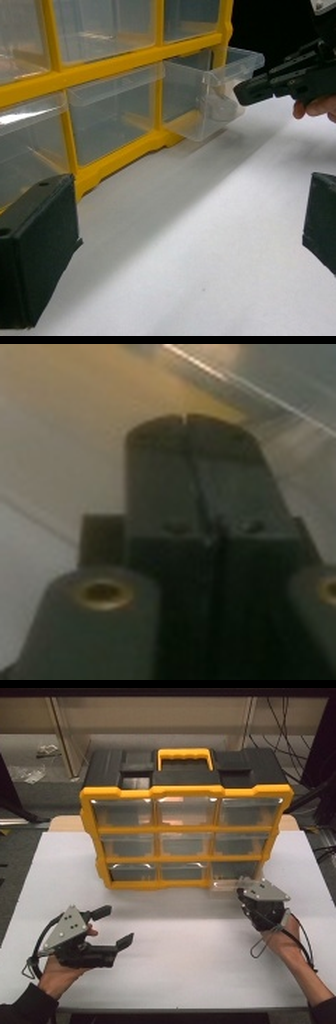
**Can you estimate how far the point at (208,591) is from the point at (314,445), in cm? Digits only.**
2.7

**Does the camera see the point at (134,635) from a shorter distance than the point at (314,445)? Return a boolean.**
True

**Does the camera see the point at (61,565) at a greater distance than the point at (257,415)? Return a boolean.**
True

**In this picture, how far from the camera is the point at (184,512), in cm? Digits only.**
8.3

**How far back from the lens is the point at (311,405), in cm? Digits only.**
7.9

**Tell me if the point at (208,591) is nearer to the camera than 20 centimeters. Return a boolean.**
True

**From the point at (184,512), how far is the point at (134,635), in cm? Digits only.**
2.1

